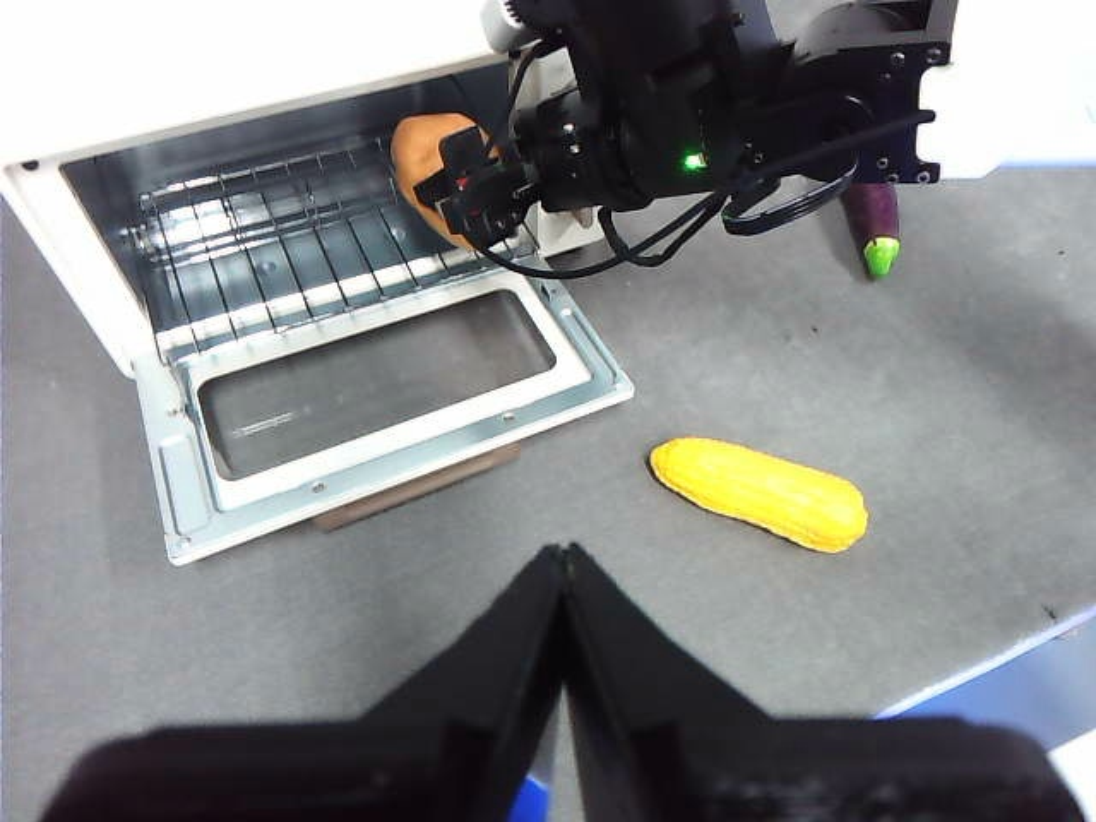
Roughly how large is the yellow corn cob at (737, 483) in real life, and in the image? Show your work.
Real span: about 13.5 cm
Opposite edges: (652, 455), (866, 526)
Apparent span = sqrt((866 - 652)^2 + (526 - 455)^2) = 225 px
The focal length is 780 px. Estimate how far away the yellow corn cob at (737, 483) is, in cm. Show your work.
Depth = focal length * real span / apparent span = 780 * 13.5 / 225 = 46.8 cm
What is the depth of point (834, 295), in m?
0.619
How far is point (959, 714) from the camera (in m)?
0.437
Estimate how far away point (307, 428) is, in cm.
53.3
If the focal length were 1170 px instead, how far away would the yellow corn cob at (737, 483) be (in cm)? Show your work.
Depth = focal length * real span / apparent span = 1170 * 13.5 / 225 = 70.2 cm
